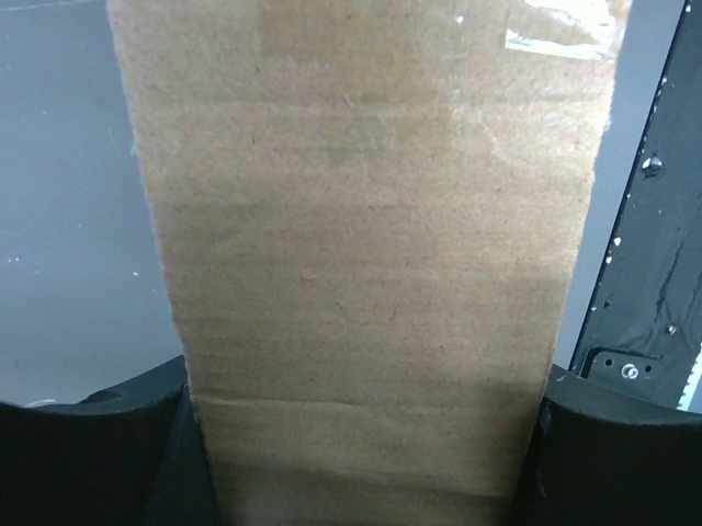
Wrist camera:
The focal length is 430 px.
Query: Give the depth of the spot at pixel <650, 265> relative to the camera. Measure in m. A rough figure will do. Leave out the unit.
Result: 0.37
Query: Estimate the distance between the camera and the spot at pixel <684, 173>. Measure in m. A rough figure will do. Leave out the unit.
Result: 0.35
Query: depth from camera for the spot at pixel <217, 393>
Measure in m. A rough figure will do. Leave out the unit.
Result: 0.06
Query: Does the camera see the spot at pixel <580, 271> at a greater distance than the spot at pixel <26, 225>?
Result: yes
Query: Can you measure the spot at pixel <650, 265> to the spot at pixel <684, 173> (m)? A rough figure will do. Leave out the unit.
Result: 0.08
